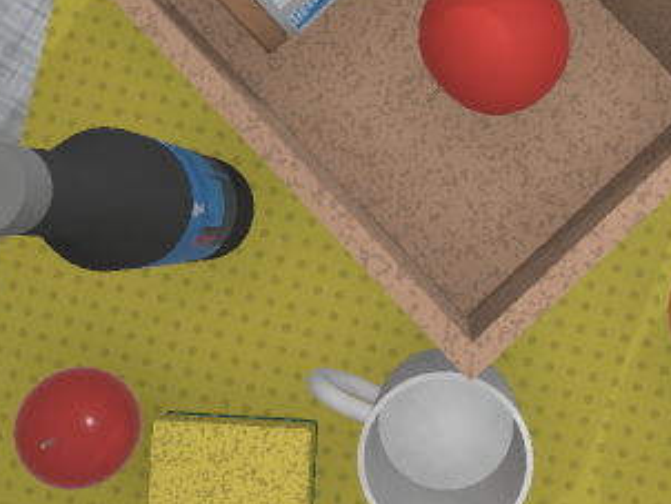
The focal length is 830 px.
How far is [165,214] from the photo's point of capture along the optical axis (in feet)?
1.13

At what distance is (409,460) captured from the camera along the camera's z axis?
47.3cm

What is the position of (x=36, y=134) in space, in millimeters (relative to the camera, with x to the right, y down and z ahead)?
(-174, -70, 503)

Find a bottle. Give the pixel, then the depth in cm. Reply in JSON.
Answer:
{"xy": [96, 198], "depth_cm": 30.8}

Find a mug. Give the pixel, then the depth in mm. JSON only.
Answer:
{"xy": [436, 447], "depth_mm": 471}

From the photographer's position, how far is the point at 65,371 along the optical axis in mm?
464

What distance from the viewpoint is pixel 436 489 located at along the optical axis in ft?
1.54

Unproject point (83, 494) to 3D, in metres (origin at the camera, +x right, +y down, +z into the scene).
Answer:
(-0.144, 0.138, 0.504)

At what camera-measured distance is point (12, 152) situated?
0.26 m

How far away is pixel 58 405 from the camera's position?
1.460 ft

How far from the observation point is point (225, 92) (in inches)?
14.33

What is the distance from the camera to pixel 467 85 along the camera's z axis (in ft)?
1.32

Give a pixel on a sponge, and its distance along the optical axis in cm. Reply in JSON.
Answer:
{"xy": [232, 474], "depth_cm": 46.4}
